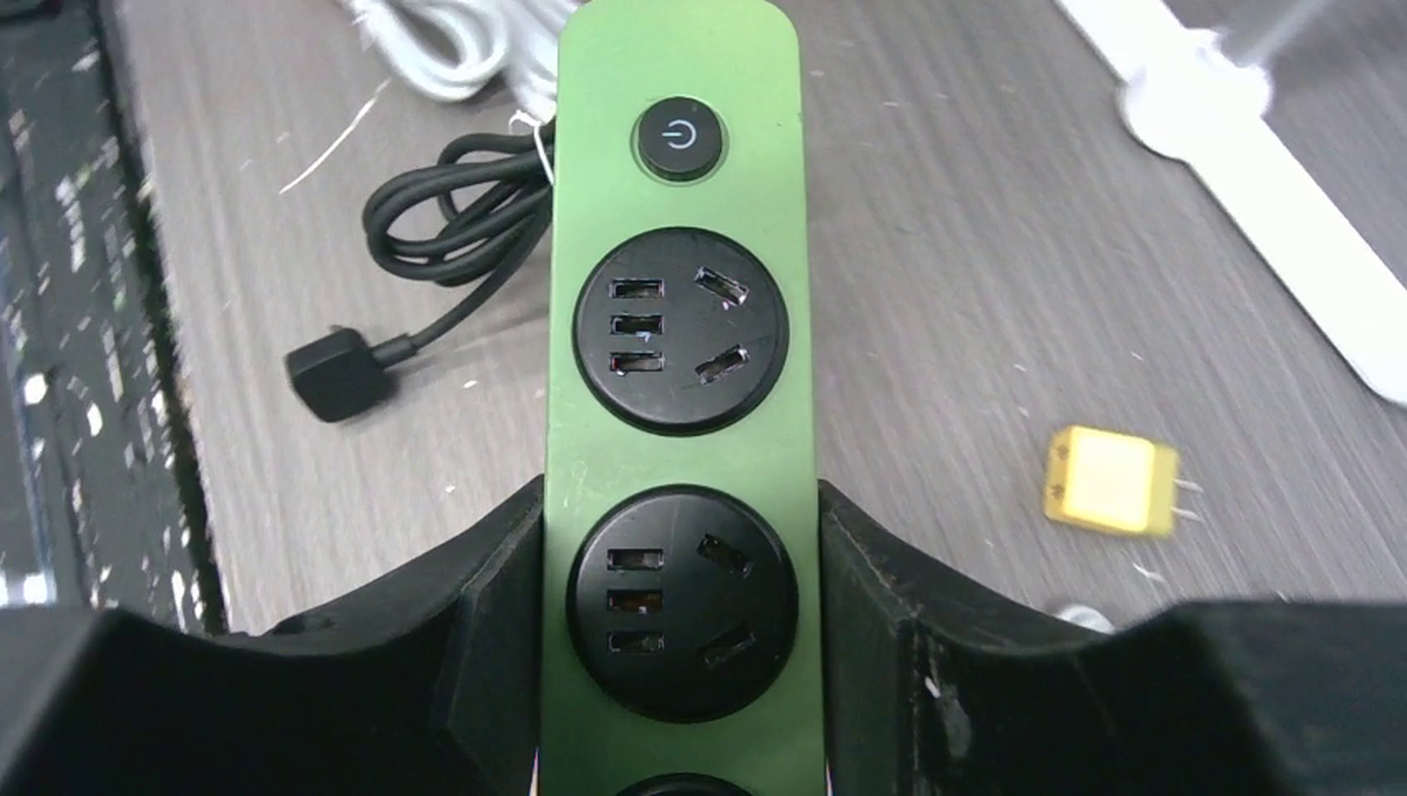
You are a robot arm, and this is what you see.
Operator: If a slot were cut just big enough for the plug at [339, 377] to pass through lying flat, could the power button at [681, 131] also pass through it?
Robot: yes
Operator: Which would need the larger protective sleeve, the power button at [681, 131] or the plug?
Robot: the plug
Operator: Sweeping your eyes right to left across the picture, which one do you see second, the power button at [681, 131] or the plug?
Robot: the plug
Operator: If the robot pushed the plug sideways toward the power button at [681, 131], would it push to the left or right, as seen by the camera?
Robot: right
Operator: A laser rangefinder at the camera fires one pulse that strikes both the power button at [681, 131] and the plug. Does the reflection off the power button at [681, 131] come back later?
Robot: no
